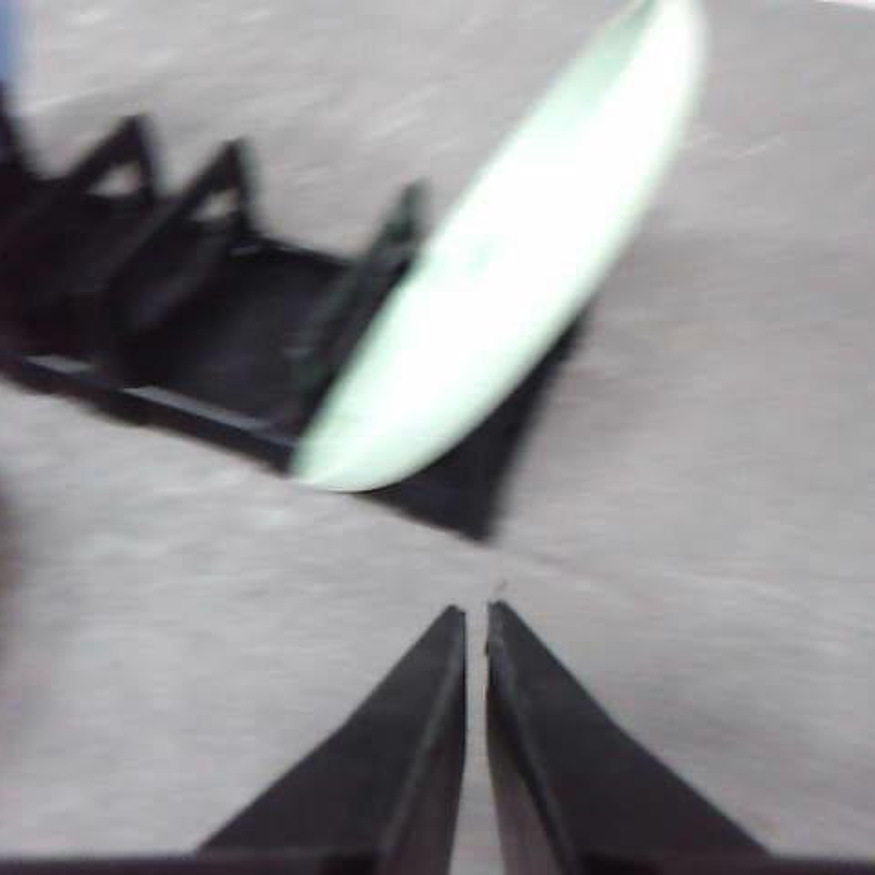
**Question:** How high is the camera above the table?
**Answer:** 11.5 inches

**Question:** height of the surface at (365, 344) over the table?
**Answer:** 1.3 inches

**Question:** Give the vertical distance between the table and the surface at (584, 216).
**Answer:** 6.3 inches

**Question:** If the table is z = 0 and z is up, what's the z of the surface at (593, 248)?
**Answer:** 5.9 inches

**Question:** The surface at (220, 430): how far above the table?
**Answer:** 0.6 inches

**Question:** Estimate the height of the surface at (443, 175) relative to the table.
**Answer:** 0.0 inches

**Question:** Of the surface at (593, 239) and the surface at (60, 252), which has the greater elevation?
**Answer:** The surface at (593, 239)

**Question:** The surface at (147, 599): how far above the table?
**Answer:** 0.0 inches

